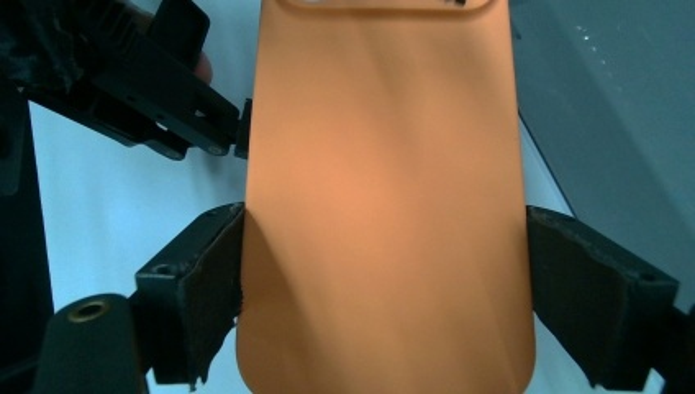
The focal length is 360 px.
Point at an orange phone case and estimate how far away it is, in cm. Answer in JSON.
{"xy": [387, 283], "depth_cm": 7.9}
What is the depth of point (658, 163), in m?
0.16
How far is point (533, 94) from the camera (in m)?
0.17
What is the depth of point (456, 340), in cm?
7.6
